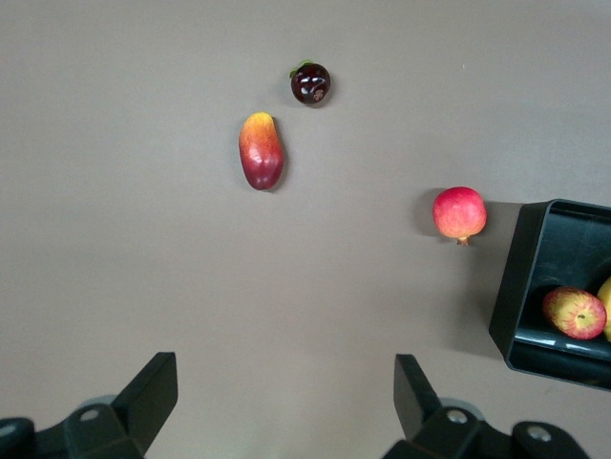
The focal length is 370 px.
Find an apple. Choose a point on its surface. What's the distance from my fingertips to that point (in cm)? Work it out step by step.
Where the fingertips would meet: at (285, 373), depth ≈ 16.4 cm
Apple: at (575, 314), depth ≈ 52.3 cm
Forward = object depth − fingertip depth = 52.3 − 16.4 = 35.9 cm
Right of the fingertips ≈ 39.1 cm
Down from the fingertips ≈ 5.2 cm
Distance = √(forward² + right² + down²) = √(35.9² + 39.1² + 5.2²) = 53.3 cm
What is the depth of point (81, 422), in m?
0.101
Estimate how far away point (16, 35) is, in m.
0.662
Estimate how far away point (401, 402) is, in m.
0.140
